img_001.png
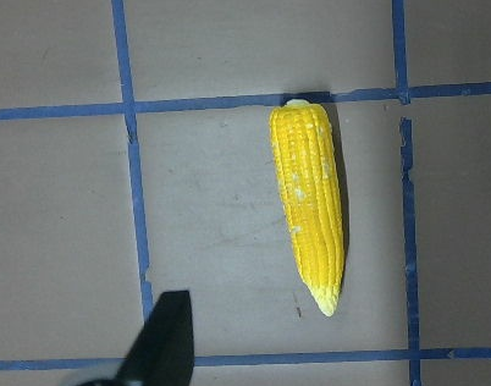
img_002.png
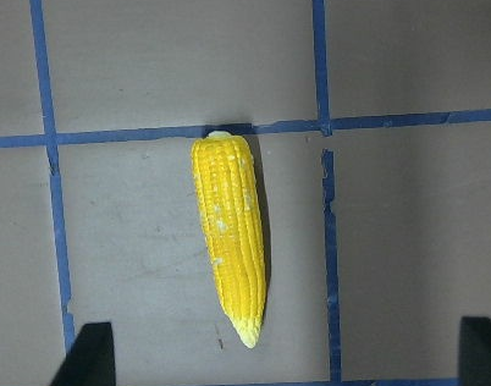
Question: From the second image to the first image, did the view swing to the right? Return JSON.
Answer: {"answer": "no"}

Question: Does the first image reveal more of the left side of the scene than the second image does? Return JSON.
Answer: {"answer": "yes"}

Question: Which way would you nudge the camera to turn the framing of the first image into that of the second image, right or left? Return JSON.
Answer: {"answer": "right"}

